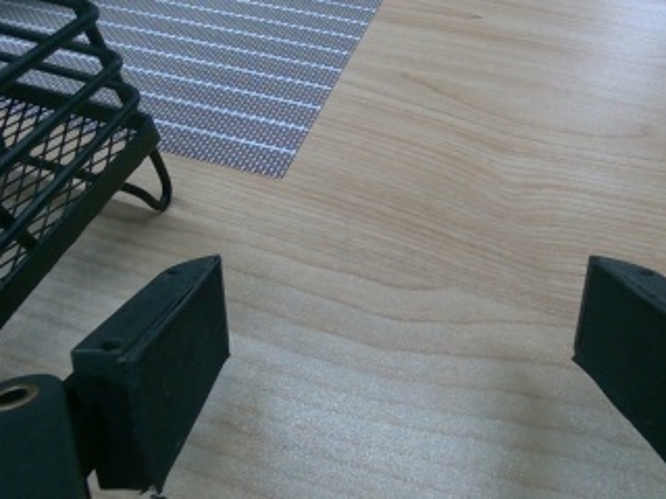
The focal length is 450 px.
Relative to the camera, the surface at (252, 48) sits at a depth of 193 millimeters.
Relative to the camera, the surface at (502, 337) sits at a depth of 118 millimeters.
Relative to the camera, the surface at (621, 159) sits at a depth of 155 millimeters.
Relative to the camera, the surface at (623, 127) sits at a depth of 164 millimeters.
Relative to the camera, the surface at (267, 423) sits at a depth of 108 millimeters.
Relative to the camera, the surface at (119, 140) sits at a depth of 121 millimeters.
